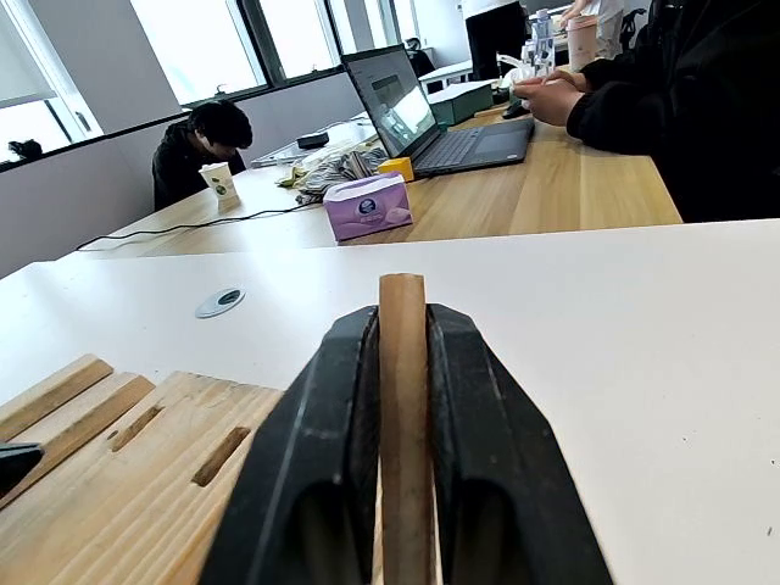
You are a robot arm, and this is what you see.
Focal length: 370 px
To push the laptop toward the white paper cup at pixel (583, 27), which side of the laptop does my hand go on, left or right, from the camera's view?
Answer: left
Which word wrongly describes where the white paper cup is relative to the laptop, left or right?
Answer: left
